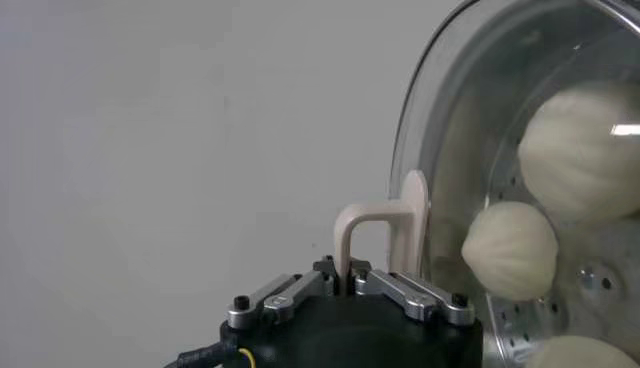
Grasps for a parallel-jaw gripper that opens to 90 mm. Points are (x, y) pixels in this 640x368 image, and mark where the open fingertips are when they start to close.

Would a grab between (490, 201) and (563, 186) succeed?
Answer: No

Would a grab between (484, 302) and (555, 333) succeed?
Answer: No

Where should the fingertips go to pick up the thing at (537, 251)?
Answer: [[490, 203], [525, 308]]

